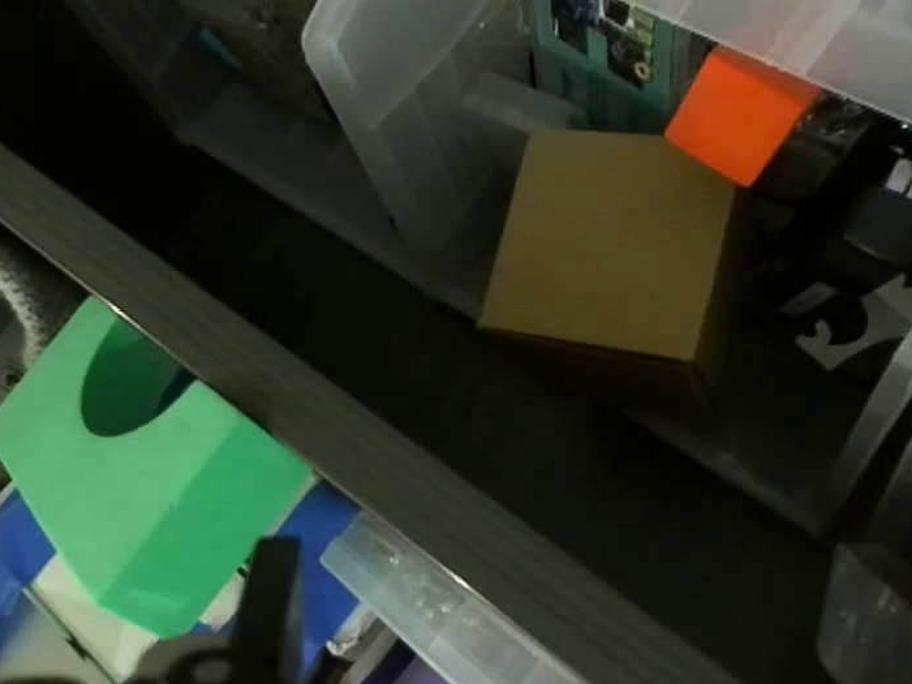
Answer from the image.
Based on this photo, what's the distance between the tan box near x=623, y=271 and the orange block near x=738, y=115 in cm? Just the number. 9.8
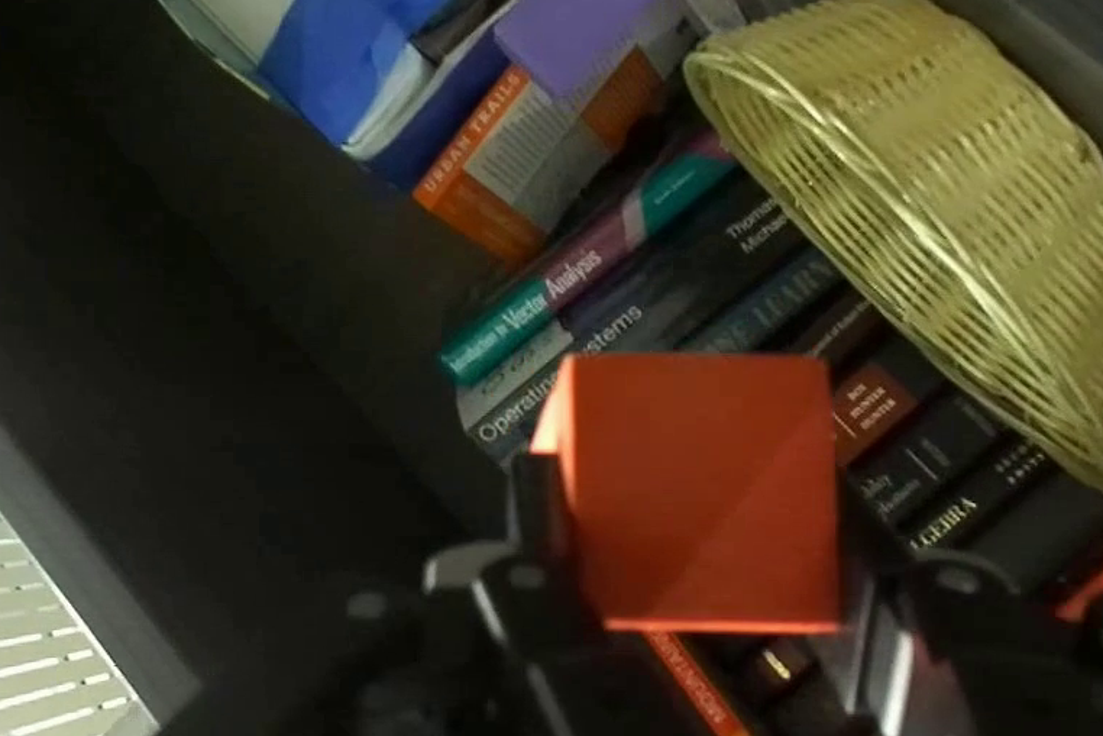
Based on this photo, what's the distance between the orange block near x=691, y=435 and the basket near x=889, y=128 in cm? Just the number. 20.8
